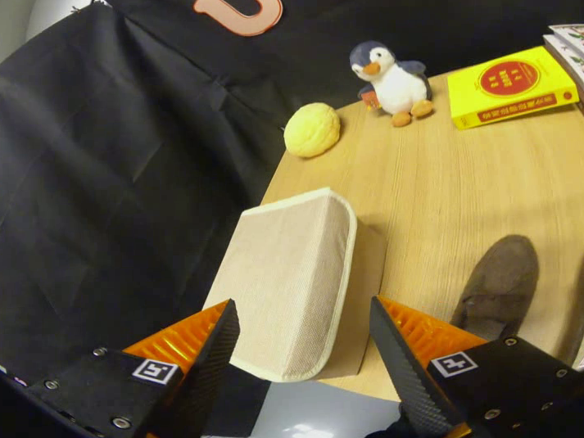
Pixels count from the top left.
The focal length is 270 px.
<question>Which direction should the yellow book be pushed, toward the camera or away from the camera, so it ends up the same distance from the lens as the yellow ball?</question>
<answer>away from the camera</answer>
<question>Of the statements the yellow book is nearer or the yellow ball is nearer, regarding closeness to the lens, which one holds?</question>
<answer>the yellow book is nearer</answer>
<question>To shift the view from the penguin toward the yellow book, should the camera pan right or left?</question>
<answer>right</answer>
<question>If the goal is to get the yellow book nearer the photo's vertical midline, should I tap its right or left side?</question>
<answer>right</answer>
